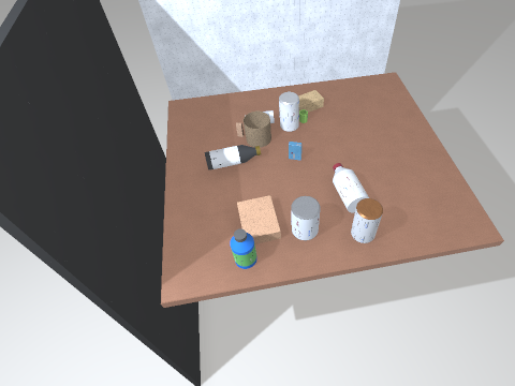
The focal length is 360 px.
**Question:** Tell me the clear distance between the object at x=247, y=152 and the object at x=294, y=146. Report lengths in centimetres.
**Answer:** Around 8.8 centimetres

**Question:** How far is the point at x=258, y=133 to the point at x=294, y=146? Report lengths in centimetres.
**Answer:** Around 12.9 centimetres

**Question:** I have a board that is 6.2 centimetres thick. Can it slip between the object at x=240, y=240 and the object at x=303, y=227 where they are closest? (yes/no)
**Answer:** Yes

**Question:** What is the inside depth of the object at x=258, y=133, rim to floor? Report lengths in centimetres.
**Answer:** Around 8.1 centimetres

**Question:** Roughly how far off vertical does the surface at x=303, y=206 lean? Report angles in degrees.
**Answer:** Around 90 degrees

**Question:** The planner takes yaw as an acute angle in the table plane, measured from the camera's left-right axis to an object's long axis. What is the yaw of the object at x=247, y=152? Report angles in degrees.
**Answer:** Around 12 degrees

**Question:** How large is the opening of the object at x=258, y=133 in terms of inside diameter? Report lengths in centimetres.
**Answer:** Around 8.5 centimetres

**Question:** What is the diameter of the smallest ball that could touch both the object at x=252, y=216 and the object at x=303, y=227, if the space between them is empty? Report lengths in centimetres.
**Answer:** Around 3.4 centimetres

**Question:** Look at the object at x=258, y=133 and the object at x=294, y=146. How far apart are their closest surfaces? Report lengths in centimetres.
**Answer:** Around 8.9 centimetres

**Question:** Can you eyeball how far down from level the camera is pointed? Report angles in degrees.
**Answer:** Around 52 degrees

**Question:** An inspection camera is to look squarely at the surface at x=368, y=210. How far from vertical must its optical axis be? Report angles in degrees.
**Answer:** Around 1 degree

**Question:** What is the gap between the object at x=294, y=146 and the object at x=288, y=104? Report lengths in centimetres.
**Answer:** Around 11.1 centimetres

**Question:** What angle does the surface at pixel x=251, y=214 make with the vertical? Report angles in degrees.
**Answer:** Around 90 degrees

